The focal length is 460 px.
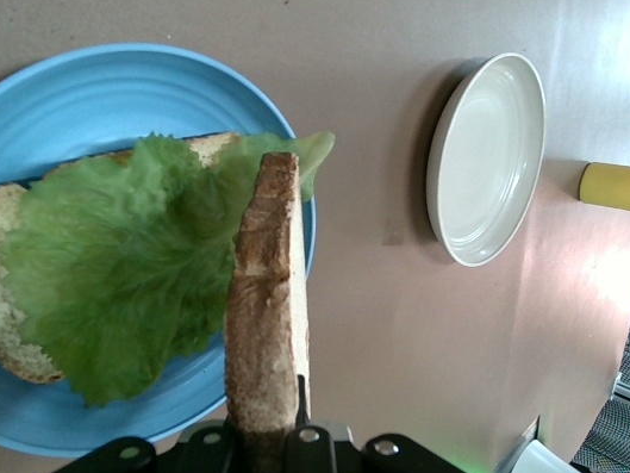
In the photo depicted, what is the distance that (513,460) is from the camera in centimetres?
78.3

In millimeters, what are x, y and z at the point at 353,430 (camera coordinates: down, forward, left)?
(180, 431, -35)

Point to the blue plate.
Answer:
[85, 85]

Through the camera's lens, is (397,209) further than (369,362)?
No

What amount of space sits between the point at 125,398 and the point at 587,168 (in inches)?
28.62

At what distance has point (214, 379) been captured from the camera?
280 mm

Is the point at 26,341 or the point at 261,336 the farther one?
the point at 26,341

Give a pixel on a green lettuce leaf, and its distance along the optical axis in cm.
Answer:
(122, 271), 20.1 cm

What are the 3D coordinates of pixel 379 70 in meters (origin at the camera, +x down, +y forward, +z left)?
(-0.121, 0.337, -0.047)

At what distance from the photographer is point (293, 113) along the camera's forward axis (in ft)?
0.957

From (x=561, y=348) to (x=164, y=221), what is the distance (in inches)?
33.63

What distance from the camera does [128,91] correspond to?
21.0 cm

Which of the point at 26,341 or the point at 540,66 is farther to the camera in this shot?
the point at 540,66

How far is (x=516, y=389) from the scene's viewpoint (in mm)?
729

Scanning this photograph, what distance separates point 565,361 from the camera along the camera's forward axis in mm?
898

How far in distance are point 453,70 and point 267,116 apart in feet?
0.737

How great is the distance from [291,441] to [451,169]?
1.178 feet

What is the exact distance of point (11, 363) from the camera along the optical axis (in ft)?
0.648

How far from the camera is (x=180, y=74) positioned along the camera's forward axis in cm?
21.7
